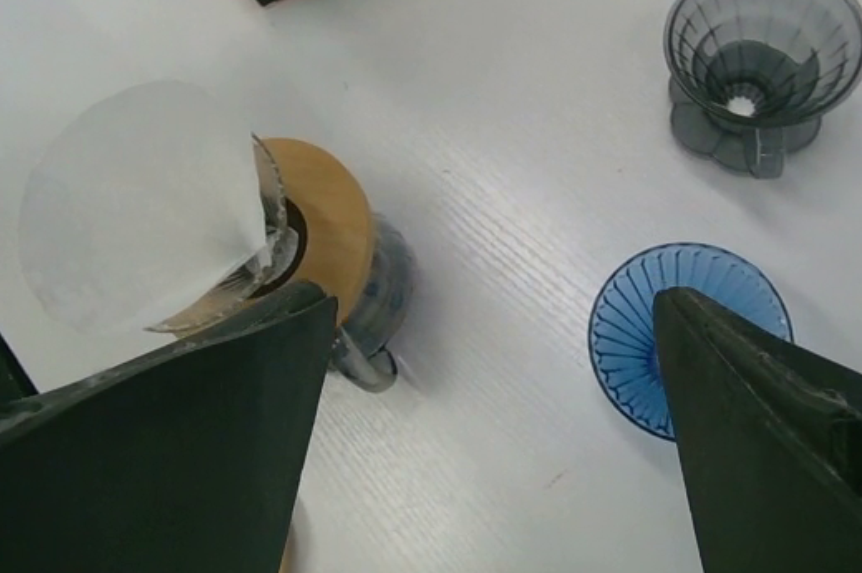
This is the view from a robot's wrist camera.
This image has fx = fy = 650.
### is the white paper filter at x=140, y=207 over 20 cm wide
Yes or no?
No.

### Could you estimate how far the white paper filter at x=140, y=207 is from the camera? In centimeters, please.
25 cm.

